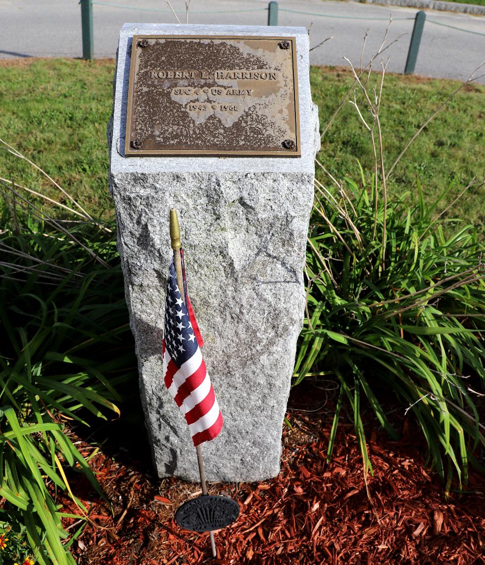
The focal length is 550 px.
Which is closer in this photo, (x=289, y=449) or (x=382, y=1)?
(x=289, y=449)

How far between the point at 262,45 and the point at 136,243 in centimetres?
89

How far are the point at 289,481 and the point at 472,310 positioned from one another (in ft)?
4.49

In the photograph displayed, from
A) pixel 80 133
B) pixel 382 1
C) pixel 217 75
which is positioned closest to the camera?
pixel 217 75

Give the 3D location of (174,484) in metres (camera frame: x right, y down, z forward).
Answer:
(-0.33, 0.97, 2.63)

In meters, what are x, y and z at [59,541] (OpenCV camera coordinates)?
(-0.71, 1.01, 2.13)

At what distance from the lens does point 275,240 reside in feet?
6.52

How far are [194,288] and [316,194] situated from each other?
163 centimetres

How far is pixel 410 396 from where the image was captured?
2855 mm

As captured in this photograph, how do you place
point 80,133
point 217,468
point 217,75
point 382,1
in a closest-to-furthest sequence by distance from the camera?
point 217,75 → point 217,468 → point 80,133 → point 382,1

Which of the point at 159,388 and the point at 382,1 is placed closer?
the point at 159,388

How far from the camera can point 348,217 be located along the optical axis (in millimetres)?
3027

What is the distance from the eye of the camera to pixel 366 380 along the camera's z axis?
303 centimetres

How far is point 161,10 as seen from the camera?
9492mm

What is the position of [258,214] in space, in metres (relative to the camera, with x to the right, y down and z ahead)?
(0.06, -0.24, 1.94)

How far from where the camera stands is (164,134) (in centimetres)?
196

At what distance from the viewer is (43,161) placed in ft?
16.7

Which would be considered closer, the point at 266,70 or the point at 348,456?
the point at 266,70

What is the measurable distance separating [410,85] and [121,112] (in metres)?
6.30

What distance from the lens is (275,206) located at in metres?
1.93

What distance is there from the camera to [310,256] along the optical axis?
3.14 meters

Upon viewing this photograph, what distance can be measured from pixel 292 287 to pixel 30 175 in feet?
11.8

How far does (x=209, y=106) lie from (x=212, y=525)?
5.54ft
